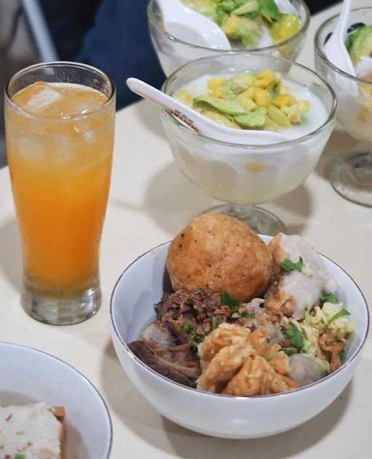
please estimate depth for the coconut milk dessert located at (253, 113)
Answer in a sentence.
It's 81.7 cm away.
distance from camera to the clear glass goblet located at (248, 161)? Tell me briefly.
Roughly 78.9 cm.
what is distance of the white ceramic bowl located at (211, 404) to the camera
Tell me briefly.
About 64.4 cm.
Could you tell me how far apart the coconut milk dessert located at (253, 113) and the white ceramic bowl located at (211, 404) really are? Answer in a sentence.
The distance is about 24.7 cm.
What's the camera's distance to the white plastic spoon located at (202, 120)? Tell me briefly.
Looks like 79.4 cm.
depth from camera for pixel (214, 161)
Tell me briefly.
Roughly 79.7 cm from the viewpoint.
